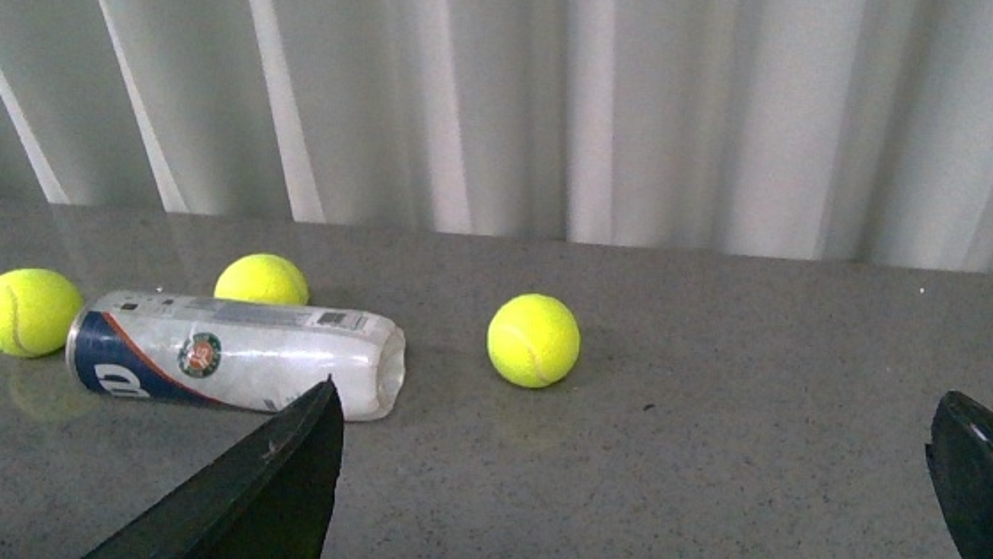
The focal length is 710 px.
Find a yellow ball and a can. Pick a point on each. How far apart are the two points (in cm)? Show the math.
Yellow ball: at (533, 333), depth ≈ 50.2 cm
Can: at (138, 345), depth ≈ 47.3 cm
Difference across the image ≈ 26.6 cm
Depth difference = 50.2 - 47.3 = 2.9 cm
Straight-line distance = √(difference across the image² + depth difference²) = √(26.6² + 2.9²) = 26.8 cm
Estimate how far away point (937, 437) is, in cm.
9.8
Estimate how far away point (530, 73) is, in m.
0.67
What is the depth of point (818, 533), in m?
0.42
